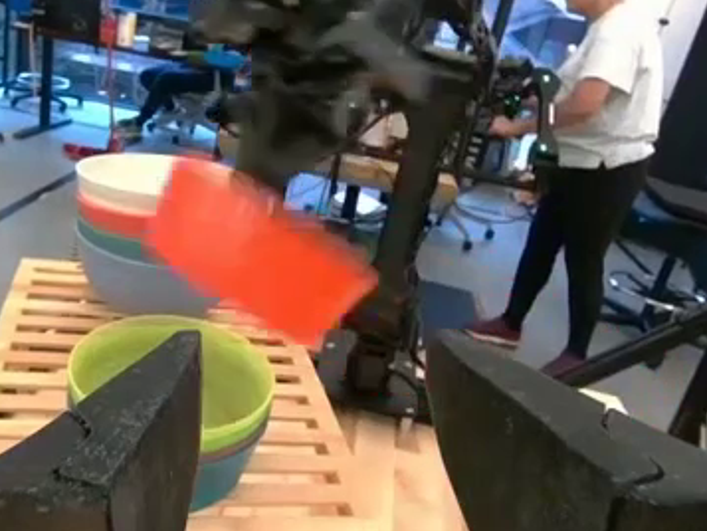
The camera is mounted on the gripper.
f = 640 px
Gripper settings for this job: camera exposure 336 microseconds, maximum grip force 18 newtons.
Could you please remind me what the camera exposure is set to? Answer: The camera exposure is set to 336 microseconds.
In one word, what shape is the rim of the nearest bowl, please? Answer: Round
distance from camera to the spot at [2, 391]? A rough figure will do. Answer: approx. 17 inches
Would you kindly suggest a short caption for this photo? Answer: Robot workspace with stacked bowls
The spot at [494, 234] closer than 130 inches to the lens? Answer: nope
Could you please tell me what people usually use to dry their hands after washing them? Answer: A towel
Is it the case that the spot at [561, 199] is closer to the camera than the spot at [567, 424]? Answer: nope
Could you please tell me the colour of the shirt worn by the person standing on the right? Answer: The standing person's shirt is white.
Range to the table @ [274, 512]? A rough figure will do. Answer: approx. 15 inches
